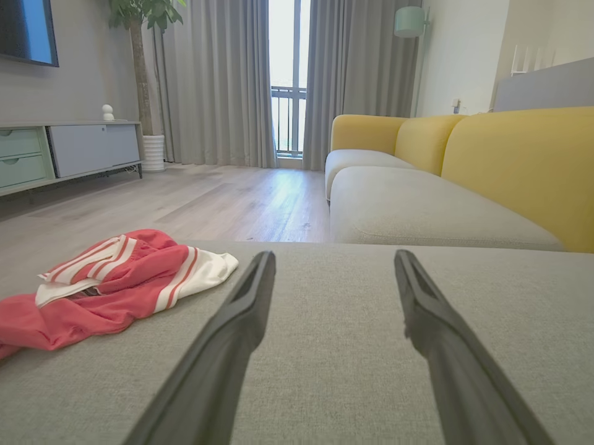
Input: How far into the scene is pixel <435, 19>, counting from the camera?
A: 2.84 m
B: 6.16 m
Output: A: 2.84 m
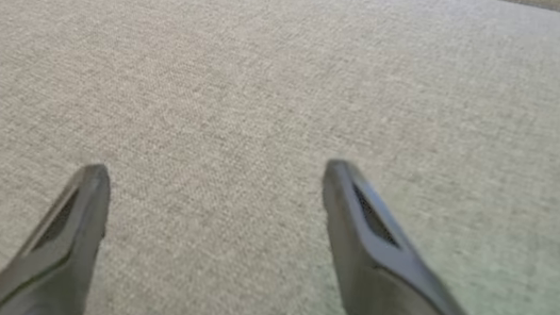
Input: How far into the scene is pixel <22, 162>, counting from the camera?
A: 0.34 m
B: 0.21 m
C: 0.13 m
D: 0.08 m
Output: C: 0.13 m
